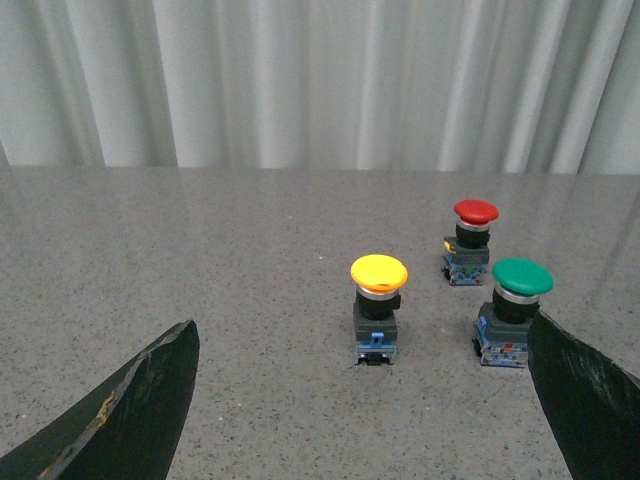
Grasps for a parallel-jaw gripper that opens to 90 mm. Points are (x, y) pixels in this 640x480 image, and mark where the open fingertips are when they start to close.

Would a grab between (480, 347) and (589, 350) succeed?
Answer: No

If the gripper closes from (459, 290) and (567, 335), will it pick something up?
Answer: Yes

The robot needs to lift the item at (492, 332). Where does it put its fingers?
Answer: [[469, 294], [558, 322]]

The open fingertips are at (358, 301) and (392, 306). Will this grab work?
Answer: No

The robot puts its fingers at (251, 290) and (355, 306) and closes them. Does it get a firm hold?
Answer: No

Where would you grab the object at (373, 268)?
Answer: [[334, 299], [417, 308]]

